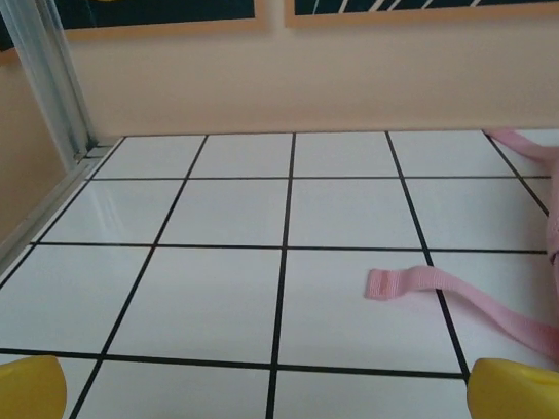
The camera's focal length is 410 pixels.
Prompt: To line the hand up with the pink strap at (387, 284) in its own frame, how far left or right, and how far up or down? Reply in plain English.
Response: Go 0.081 m to the right and 0.075 m down.

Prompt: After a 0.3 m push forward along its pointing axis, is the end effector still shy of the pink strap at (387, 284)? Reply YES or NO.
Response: NO.

